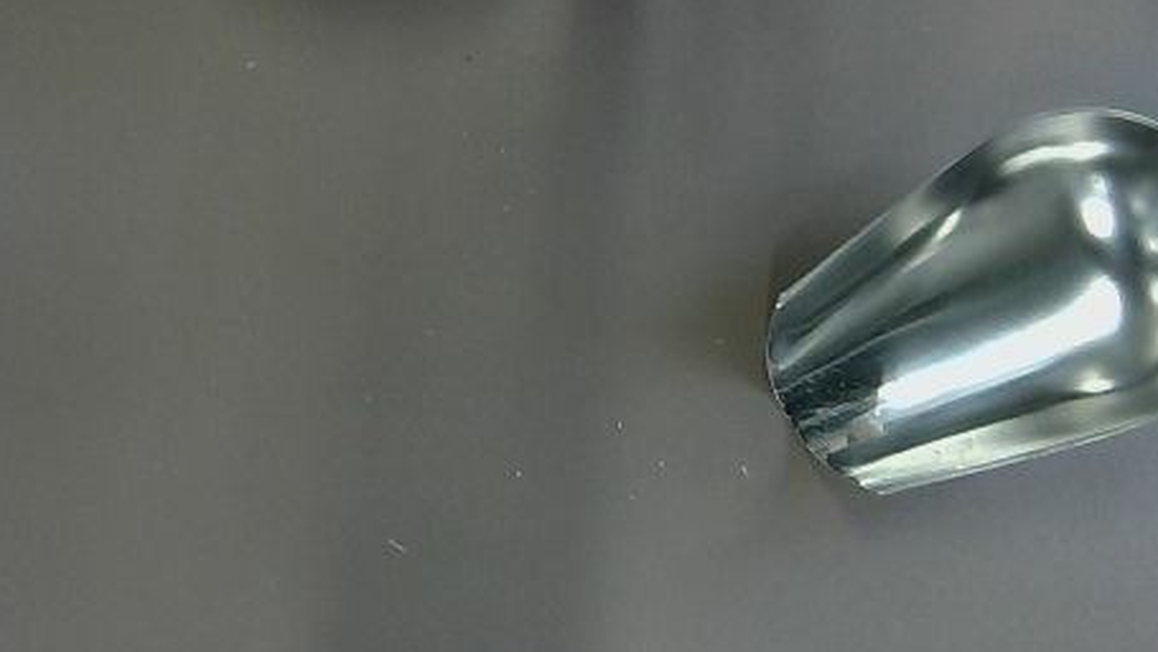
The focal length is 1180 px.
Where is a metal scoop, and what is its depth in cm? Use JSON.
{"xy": [1016, 299], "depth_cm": 36.3}
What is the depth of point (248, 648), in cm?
39.0
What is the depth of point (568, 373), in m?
0.397
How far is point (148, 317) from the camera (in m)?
0.409
